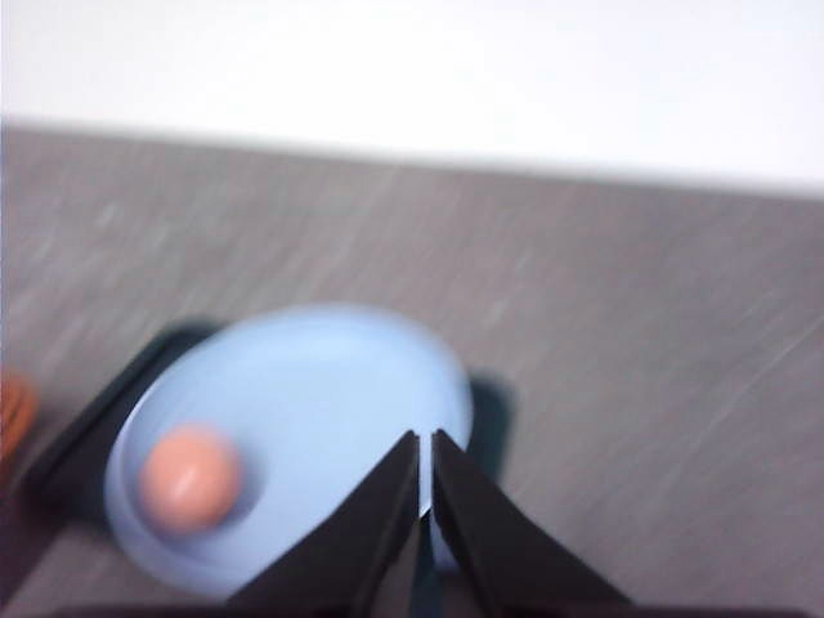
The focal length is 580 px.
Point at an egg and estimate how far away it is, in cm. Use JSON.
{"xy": [189, 473], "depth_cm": 29.6}
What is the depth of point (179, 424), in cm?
35.7
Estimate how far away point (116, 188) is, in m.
0.645
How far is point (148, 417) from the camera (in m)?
0.347
